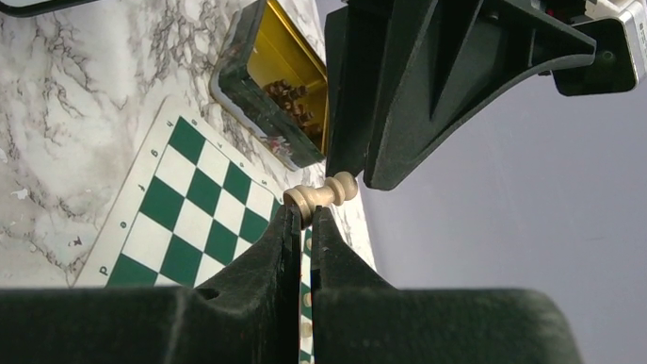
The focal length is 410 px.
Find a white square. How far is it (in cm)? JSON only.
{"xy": [146, 241], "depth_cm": 32.5}
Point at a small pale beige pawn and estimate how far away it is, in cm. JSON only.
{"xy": [338, 191], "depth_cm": 15.1}
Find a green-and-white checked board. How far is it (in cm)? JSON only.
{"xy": [196, 204], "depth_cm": 38.4}
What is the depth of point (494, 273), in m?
0.613
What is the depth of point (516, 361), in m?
0.030
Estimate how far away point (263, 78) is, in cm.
54.5
